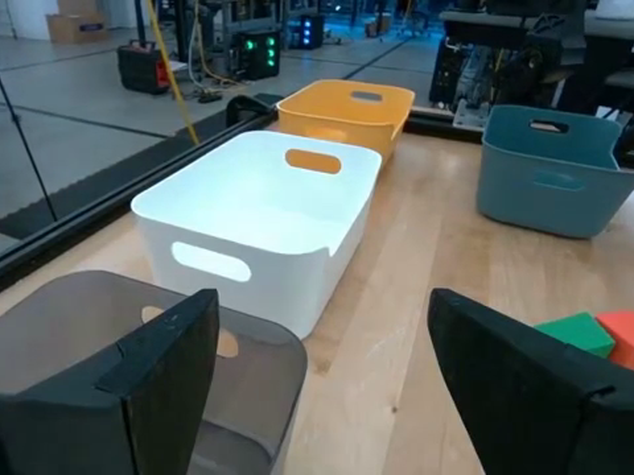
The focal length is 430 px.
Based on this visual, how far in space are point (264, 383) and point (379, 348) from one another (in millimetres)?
120

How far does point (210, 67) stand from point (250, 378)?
16.598 ft

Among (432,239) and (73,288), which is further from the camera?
(432,239)

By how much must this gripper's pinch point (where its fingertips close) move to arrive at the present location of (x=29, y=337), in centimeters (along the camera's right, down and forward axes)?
(-13.2, 2.5, 7.3)

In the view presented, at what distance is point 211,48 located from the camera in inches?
186.10

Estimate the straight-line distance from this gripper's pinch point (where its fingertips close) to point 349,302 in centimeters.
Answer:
22.7

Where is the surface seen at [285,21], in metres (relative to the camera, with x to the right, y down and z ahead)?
(-0.383, -2.608, 5.158)

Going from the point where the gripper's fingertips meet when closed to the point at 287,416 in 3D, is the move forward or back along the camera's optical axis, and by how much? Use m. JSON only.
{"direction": "forward", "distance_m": 0.055}

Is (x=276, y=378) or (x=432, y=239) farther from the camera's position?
(x=432, y=239)

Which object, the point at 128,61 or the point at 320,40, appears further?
the point at 320,40

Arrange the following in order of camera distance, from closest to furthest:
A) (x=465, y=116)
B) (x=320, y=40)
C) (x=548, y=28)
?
(x=548, y=28)
(x=465, y=116)
(x=320, y=40)

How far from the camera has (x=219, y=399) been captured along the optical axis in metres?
0.219

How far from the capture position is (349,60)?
16.325 ft

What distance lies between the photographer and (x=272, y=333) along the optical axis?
189 millimetres

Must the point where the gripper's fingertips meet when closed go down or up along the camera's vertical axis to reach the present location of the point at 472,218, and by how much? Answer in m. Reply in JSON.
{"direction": "up", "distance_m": 0.041}

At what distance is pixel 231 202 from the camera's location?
411mm

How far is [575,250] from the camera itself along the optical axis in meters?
0.428

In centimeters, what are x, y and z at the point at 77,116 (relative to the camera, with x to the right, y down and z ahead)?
(-189.1, -95.4, 322.6)

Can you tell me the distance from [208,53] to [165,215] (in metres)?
4.965

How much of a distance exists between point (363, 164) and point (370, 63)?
15.875 ft

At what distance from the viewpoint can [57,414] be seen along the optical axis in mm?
42

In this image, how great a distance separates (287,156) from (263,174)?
0.030 metres

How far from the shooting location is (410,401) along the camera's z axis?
0.259 metres

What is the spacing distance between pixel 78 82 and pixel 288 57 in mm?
2400

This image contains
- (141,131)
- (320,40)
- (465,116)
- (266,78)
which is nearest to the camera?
(465,116)

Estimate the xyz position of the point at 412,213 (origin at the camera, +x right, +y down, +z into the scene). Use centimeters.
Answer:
(10.2, -2.6, 47.1)

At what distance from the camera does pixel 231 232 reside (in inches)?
15.75
